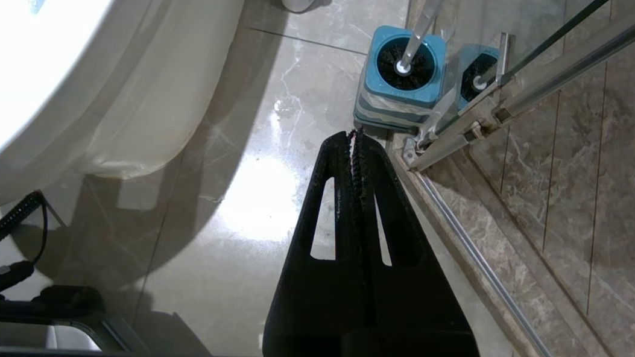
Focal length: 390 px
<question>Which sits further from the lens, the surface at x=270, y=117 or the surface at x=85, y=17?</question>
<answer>the surface at x=270, y=117</answer>
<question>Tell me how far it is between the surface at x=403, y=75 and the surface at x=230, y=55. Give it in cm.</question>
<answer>~30.4 cm</answer>
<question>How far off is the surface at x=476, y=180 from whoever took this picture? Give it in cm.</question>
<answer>~61.7 cm</answer>
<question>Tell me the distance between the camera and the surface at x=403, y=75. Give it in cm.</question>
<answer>~51.7 cm</answer>
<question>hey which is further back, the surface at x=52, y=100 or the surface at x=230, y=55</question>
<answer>the surface at x=230, y=55</answer>
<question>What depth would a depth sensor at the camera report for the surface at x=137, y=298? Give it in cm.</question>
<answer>~59.5 cm</answer>
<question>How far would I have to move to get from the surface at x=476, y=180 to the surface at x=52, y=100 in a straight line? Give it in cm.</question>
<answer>~55.9 cm</answer>
